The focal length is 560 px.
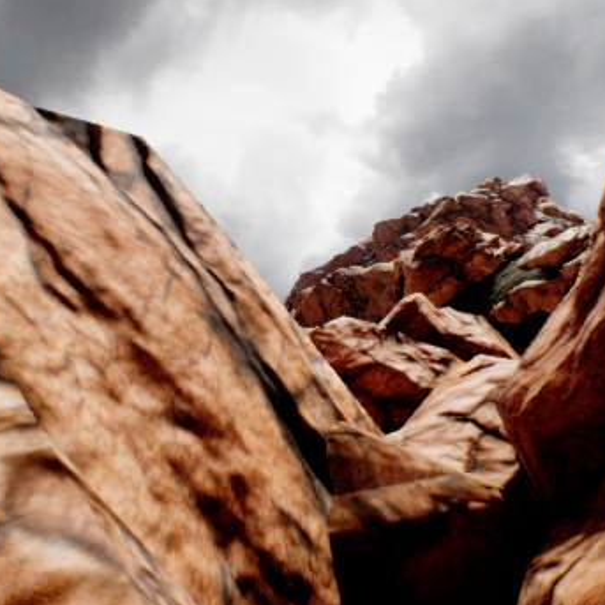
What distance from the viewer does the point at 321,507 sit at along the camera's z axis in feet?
36.7

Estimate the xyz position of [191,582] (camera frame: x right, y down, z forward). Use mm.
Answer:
(-1399, 3443, 7368)

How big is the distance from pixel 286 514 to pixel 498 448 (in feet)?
27.6

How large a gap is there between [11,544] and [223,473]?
5688mm

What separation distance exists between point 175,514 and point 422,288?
207 ft

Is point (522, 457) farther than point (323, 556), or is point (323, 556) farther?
point (522, 457)

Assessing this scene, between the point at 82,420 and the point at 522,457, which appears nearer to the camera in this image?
the point at 82,420

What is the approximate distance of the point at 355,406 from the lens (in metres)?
15.6

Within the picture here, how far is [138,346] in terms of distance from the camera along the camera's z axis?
9091 millimetres

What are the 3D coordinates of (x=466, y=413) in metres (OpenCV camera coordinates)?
(5.01, 3.33, 17.94)

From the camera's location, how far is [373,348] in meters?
27.8

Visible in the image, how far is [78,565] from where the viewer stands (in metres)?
3.64

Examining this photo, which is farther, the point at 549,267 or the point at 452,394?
the point at 549,267

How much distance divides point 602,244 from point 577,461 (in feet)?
14.6

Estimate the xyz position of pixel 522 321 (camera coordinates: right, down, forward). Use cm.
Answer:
(1931, 148, 5067)

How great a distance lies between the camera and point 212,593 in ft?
25.1

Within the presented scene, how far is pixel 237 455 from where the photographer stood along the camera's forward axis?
979 cm

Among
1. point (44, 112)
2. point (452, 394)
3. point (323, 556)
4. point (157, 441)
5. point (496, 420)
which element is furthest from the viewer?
point (452, 394)

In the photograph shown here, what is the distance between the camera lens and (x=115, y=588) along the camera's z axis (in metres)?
3.53

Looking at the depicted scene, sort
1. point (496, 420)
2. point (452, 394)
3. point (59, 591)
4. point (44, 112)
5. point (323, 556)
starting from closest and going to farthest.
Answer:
point (59, 591) → point (323, 556) → point (44, 112) → point (496, 420) → point (452, 394)

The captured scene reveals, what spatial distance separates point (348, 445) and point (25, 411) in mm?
8497

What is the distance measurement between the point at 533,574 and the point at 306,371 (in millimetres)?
6379

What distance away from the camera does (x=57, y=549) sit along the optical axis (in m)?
3.73
